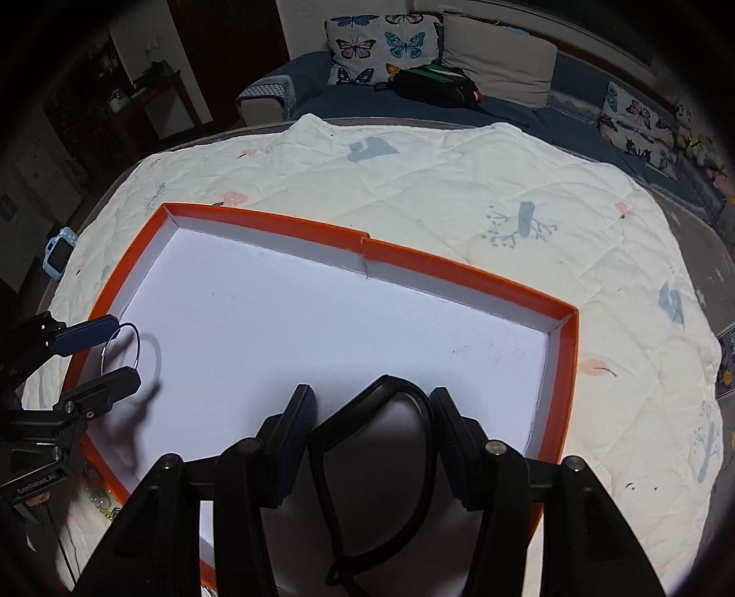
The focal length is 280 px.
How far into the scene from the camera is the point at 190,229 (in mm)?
182

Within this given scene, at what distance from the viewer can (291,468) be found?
0.08 metres

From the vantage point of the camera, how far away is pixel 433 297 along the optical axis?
0.14m

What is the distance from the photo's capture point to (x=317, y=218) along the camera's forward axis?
18.4cm

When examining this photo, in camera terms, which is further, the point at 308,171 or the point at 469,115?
the point at 469,115

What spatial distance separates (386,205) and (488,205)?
0.243ft

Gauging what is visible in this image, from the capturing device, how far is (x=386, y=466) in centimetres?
10.6

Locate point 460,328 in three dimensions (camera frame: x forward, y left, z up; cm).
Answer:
(13.4, -4.5, -0.5)

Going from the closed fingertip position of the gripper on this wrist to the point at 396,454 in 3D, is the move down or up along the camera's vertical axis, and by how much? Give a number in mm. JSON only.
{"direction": "down", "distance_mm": 20}

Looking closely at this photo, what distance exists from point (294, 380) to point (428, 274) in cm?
8.1

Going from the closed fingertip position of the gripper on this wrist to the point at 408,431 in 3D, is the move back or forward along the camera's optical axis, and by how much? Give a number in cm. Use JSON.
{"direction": "back", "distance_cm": 1.8}

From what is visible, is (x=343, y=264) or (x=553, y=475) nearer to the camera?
(x=553, y=475)

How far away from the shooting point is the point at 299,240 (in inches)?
5.76

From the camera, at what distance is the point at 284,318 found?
5.60 inches

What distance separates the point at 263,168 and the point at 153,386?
0.21 m

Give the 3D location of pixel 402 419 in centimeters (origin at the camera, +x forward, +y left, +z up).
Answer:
(11.4, -1.4, -4.3)

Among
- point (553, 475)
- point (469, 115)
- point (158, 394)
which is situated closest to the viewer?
point (553, 475)

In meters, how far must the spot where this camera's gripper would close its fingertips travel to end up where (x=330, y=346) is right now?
0.03

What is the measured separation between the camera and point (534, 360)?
0.13 m

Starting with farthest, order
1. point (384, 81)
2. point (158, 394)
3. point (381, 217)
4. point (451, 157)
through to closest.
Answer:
point (384, 81), point (451, 157), point (381, 217), point (158, 394)

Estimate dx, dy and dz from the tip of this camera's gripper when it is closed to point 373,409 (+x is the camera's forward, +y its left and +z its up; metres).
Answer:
(-0.022, -0.001, 0.000)

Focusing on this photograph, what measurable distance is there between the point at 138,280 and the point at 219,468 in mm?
192

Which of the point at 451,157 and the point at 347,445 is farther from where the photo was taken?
the point at 451,157

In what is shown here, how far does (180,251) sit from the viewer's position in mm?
174

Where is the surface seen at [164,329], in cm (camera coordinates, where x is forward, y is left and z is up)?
(14.6, 13.1, -0.7)

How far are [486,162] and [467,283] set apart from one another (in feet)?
0.50

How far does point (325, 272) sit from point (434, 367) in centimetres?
7.7
